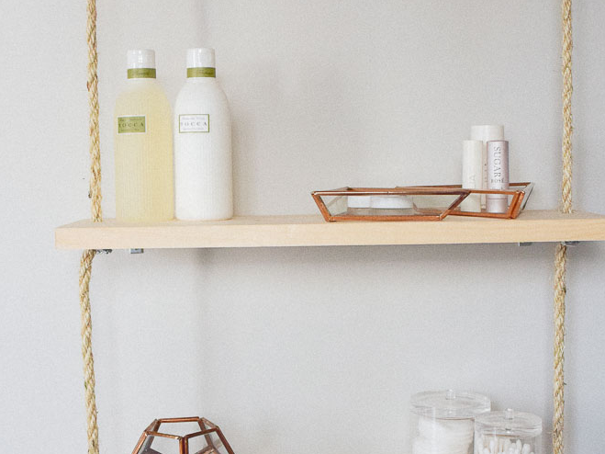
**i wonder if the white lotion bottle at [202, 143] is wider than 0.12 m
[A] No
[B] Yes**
[A]

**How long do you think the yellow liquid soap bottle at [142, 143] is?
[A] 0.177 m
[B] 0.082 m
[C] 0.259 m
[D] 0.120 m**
[A]

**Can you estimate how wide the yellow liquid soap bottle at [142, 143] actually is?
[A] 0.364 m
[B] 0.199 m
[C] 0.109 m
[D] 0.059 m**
[D]

